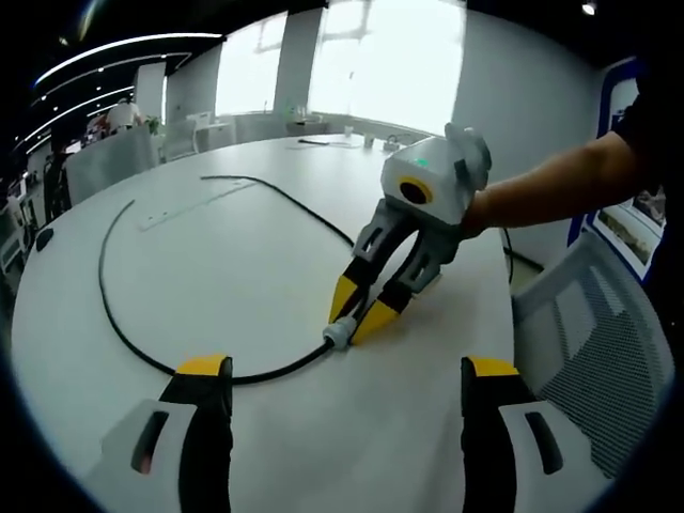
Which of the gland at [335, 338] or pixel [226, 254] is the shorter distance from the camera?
The nearer one is the gland at [335, 338].

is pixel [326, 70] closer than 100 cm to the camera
no

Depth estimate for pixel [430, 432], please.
13.1 cm or so.

